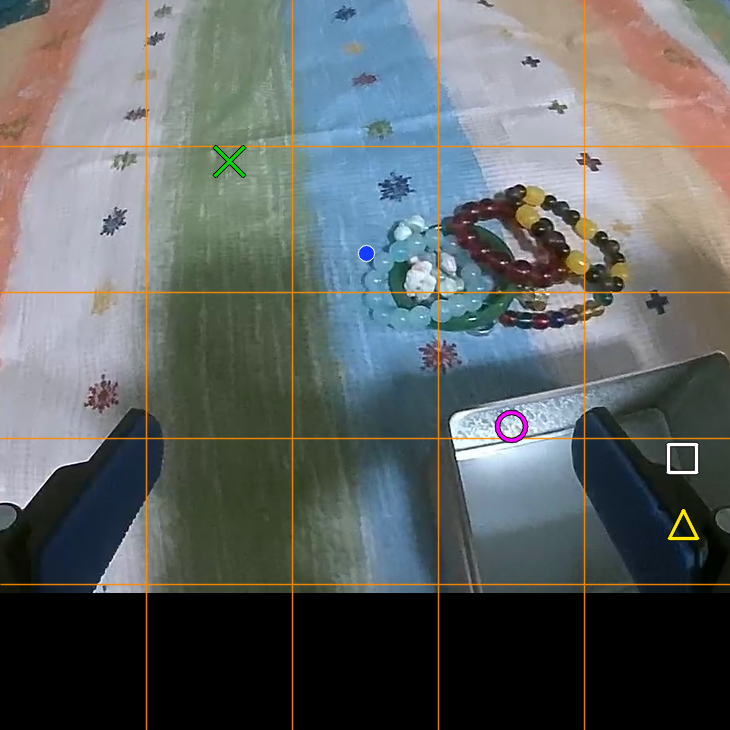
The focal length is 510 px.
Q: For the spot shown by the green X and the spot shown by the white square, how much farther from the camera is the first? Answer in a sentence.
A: Relative to the camera, the spot shown by the green X is deeper than the spot shown by the white square by 11.3 cm.
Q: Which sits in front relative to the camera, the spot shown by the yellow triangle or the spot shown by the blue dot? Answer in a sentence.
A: Of the spot shown by the yellow triangle and the spot shown by the blue dot, the shallower in depth is the spot shown by the yellow triangle.
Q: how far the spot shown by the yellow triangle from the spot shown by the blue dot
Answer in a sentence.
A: The actual distance between the spot shown by the yellow triangle and the spot shown by the blue dot is close to 24.7 cm.
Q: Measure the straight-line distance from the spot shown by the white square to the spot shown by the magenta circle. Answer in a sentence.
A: The straight-line distance between the spot shown by the white square and the spot shown by the magenta circle is 10.8 cm.
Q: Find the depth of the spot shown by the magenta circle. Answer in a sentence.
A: The image puts the spot shown by the magenta circle at a depth of 21.8 cm.
